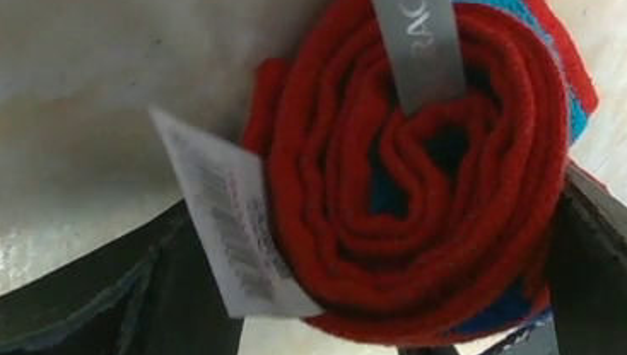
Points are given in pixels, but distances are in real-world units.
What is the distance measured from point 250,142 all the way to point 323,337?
0.348ft

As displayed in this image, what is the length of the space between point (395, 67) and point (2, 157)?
0.202 feet

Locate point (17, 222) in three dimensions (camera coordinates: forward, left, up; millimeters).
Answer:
(125, 47, -7)

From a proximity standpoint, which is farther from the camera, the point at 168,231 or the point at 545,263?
the point at 545,263

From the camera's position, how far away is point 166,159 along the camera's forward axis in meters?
0.14

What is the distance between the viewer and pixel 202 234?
117mm

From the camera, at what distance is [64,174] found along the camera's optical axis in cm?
12.5

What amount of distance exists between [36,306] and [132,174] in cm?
5.2

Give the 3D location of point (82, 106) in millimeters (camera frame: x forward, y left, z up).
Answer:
(118, 35, 11)

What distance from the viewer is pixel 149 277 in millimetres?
95

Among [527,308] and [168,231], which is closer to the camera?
[168,231]

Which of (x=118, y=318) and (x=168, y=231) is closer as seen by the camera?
(x=118, y=318)

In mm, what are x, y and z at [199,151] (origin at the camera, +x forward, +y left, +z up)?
(131, 19, 5)

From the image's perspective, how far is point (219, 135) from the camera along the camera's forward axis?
141mm

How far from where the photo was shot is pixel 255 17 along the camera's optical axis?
0.420 feet

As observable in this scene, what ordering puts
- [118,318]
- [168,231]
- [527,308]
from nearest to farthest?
1. [118,318]
2. [168,231]
3. [527,308]

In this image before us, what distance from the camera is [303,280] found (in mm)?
126

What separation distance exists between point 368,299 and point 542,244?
31 millimetres

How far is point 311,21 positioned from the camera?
0.450ft

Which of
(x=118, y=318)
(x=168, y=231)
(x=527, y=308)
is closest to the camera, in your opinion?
(x=118, y=318)

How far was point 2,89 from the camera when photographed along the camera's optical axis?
0.353ft

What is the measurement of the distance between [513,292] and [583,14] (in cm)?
11.4

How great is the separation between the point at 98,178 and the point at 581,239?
0.08 meters
